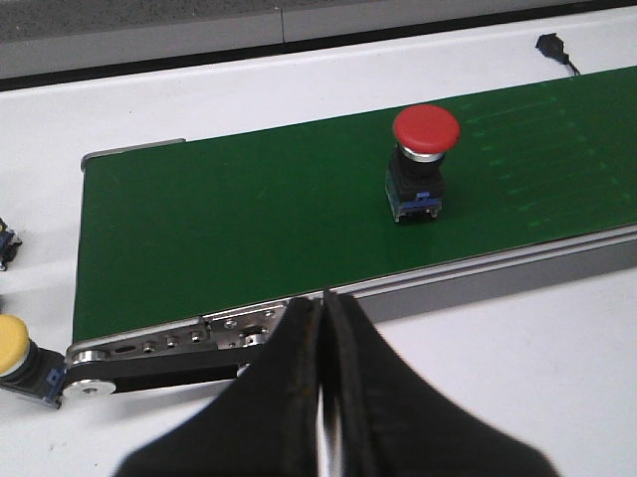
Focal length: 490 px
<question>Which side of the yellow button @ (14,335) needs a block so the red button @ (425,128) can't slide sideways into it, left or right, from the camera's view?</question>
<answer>right</answer>
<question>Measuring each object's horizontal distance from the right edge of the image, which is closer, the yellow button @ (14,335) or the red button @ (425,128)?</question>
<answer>the red button</answer>
